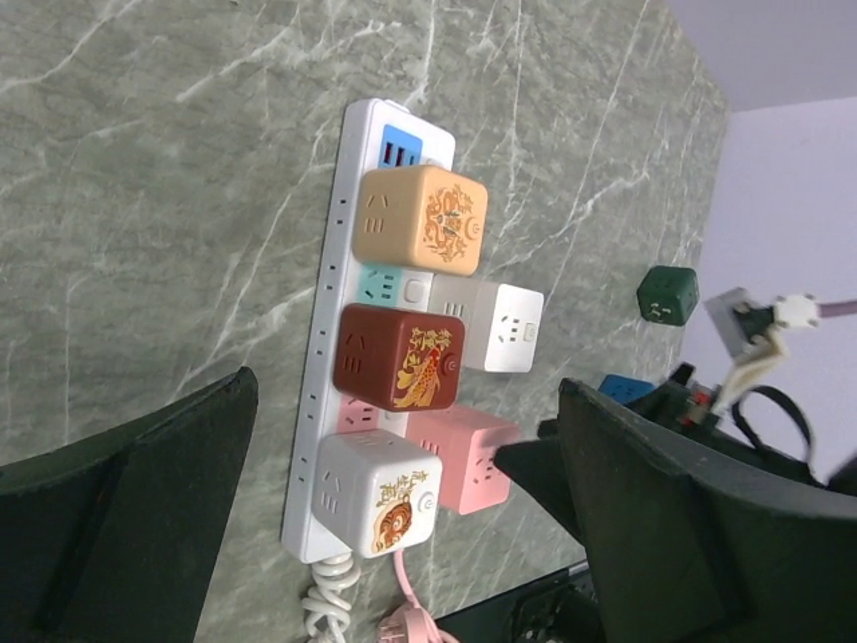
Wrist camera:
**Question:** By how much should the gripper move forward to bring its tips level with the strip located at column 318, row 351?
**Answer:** 11.9 cm.

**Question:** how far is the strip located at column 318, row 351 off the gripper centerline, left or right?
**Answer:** 6.5 cm to the left.

